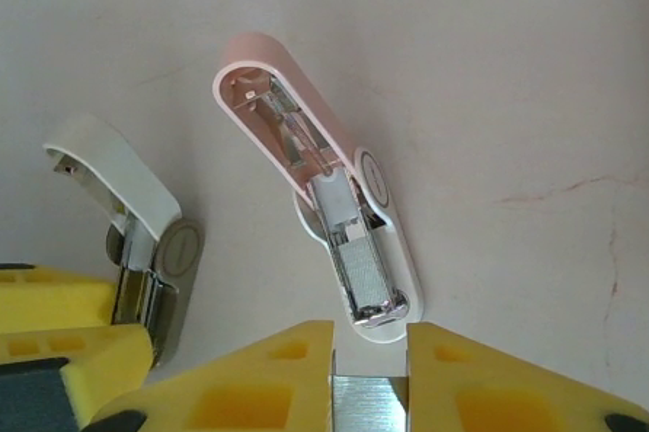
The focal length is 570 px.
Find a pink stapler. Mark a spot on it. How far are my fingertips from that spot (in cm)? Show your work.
Where the fingertips would meet: at (373, 352), depth ≈ 9.4 cm
Pink stapler: at (344, 202), depth ≈ 19.5 cm
Forward = object depth − fingertip depth = 19.5 − 9.4 = 10.1 cm
Right of the fingertips ≈ -0.9 cm
Down from the fingertips ≈ -1.5 cm
Distance = √(forward² + right² + down²) = √(10.1² + (-0.9)² + (-1.5)²) = 10.3 cm
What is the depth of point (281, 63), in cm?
16.5
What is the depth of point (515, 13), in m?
0.205
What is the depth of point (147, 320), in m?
0.217
